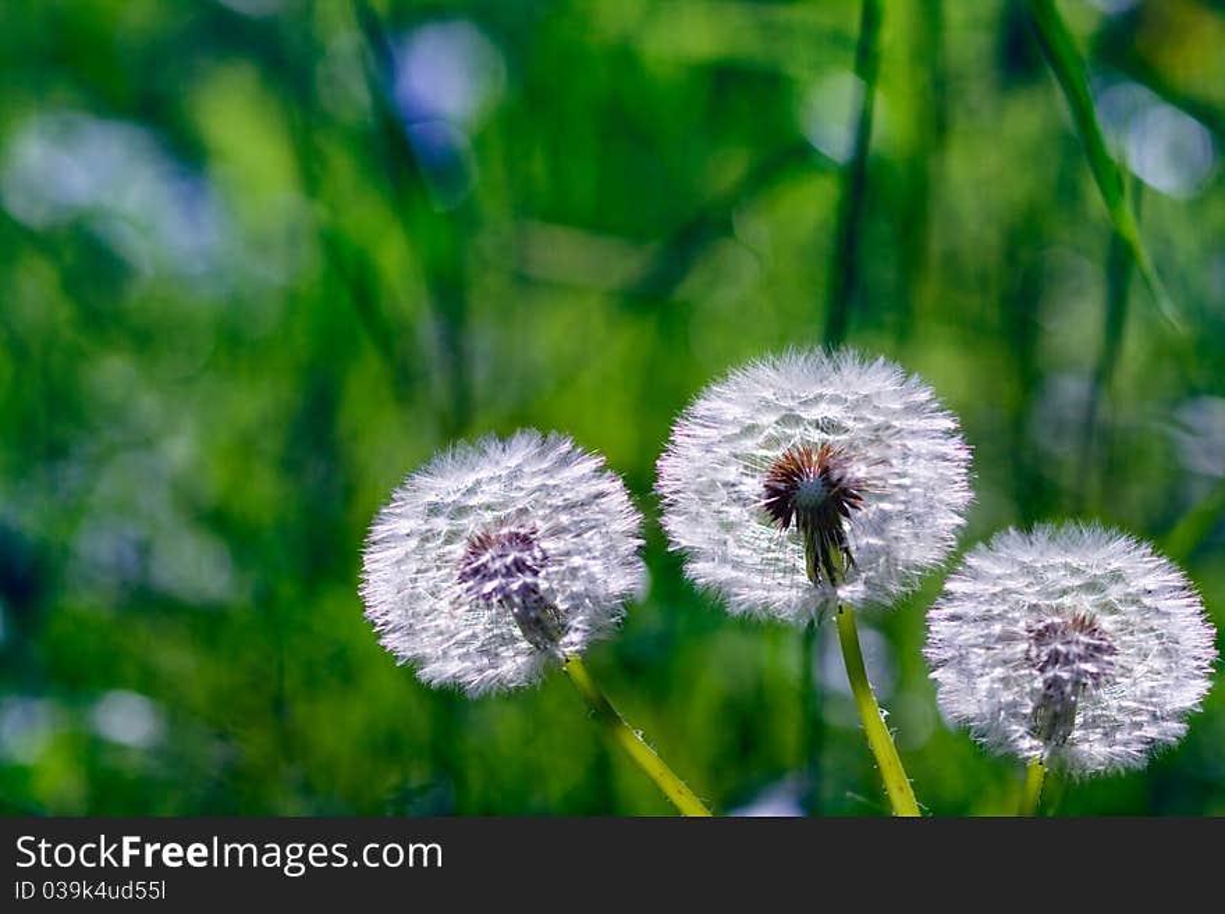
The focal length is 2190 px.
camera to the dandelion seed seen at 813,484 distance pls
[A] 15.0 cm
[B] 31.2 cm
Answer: B
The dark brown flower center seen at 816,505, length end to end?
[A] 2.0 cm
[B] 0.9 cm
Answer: A
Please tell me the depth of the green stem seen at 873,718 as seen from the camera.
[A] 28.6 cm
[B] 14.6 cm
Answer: A
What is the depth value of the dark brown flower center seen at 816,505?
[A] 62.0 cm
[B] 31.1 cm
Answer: B
